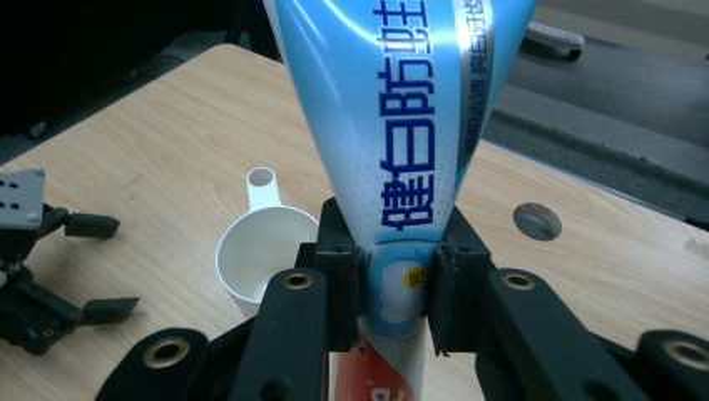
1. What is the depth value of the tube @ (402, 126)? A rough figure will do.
Measured from the camera, the tube @ (402, 126) is 7 cm away.
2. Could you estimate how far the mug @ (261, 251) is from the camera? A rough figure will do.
The depth at the mug @ (261, 251) is 30 cm.
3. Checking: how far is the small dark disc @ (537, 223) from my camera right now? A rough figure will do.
From the lens, the small dark disc @ (537, 223) is about 39 cm away.
